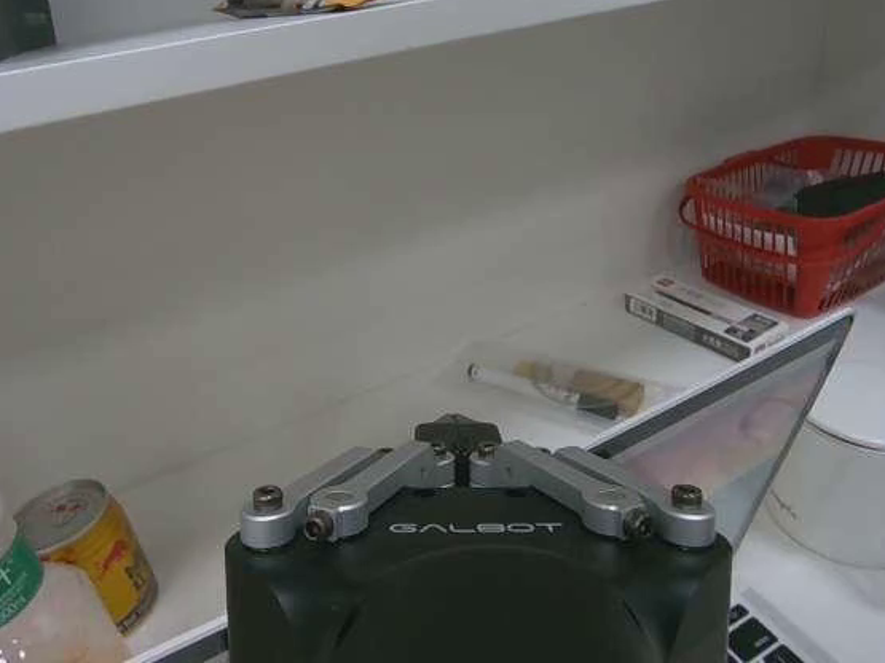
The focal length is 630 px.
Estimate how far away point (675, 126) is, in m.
0.670
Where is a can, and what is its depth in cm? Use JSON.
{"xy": [91, 549], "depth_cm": 37.4}
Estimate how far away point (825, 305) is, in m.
0.619
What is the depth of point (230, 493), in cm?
50.8
